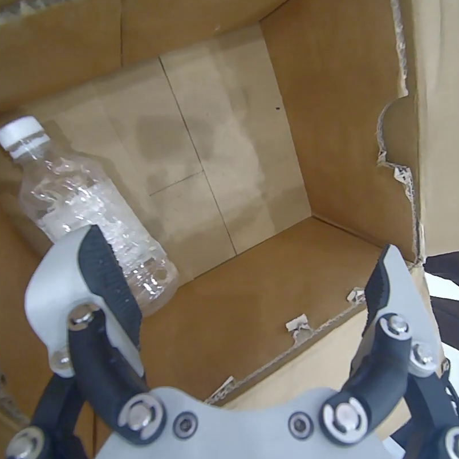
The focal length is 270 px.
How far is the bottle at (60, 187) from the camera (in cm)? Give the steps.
Actual span ≈ 19.5 cm
Endpoints: (2, 126), (168, 300)
Apparent span = √((168 - 2)² + (300 - 126)²) = 240 px
Depth = focal length · actual span / apparent span = 270 · 19.5 / 240 = 21.9 cm
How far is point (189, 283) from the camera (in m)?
0.313
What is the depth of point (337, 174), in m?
0.277
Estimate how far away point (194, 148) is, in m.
0.277
